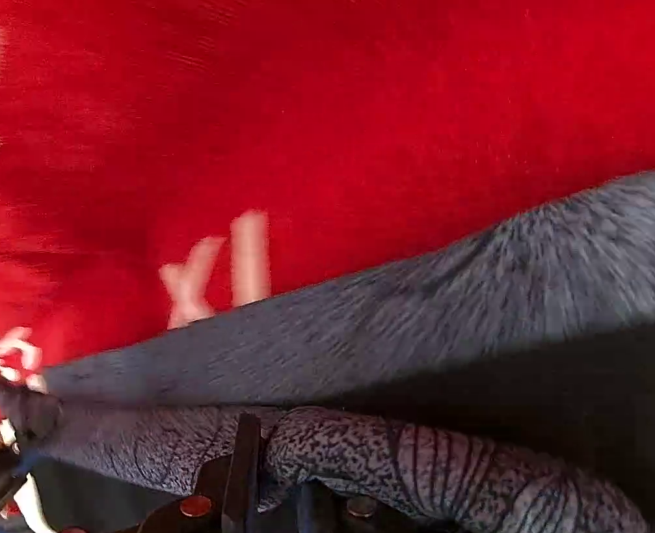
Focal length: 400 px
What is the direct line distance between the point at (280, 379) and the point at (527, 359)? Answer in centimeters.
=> Around 7.7 cm, point to point.
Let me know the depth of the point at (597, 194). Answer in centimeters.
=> About 7.4 cm.
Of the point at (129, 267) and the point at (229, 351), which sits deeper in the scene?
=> The point at (129, 267), by depth.
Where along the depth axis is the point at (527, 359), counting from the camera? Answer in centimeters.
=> It's 8.4 cm away.
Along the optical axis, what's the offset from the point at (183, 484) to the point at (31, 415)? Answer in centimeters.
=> 8.2 cm more distance.
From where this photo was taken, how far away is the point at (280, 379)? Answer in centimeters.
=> The point at (280, 379) sits about 12.5 cm away.
